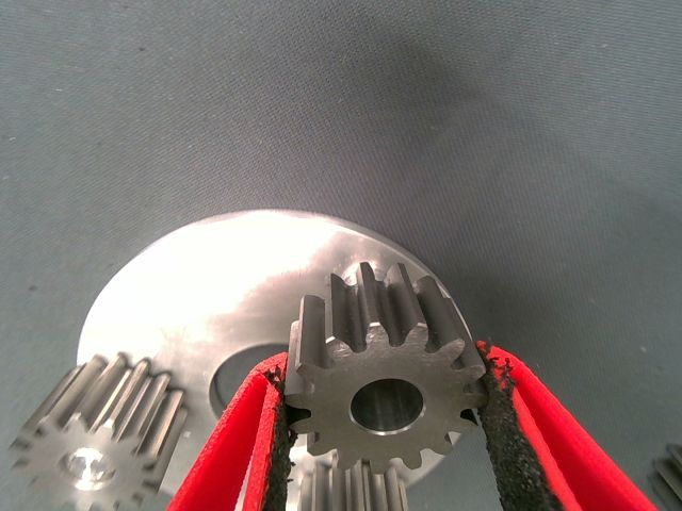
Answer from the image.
**how far away is the gear at (x=386, y=400) from the camera in this shot
[A] 9.0 centimetres [B] 6.0 centimetres [C] 13.6 centimetres [D] 20.4 centimetres**
A

**how far away is the plate at (x=213, y=298) from the camera in this shot
[A] 6.7 centimetres [B] 12.5 centimetres [C] 3.6 centimetres**
B

**how far away is the spot at pixel (x=514, y=483) from the camera in this shot
[A] 44.1 centimetres [B] 13.0 centimetres [C] 7.1 centimetres [D] 24.0 centimetres**
C

**how far away is the spot at pixel (x=515, y=95) from the camera in this shot
[A] 21.4 centimetres [B] 11.1 centimetres [C] 41.4 centimetres**
B

**how far away is the spot at pixel (x=554, y=229) from the camera in this shot
[A] 27.4 centimetres [B] 12.9 centimetres**
B

**how far away is the spot at pixel (x=97, y=40) from the camera in this shot
[A] 17.8 centimetres [B] 10.1 centimetres [C] 3.3 centimetres [D] 5.8 centimetres**
B

**Camera-to-spot at pixel (x=84, y=241) range?
[A] 12.3 centimetres [B] 4.7 centimetres [C] 19.9 centimetres [D] 7.6 centimetres**
A

**Is the spot at pixel (x=38, y=317) or the spot at pixel (x=338, y=104) the nearer one?
[A] the spot at pixel (x=38, y=317) [B] the spot at pixel (x=338, y=104)**
B

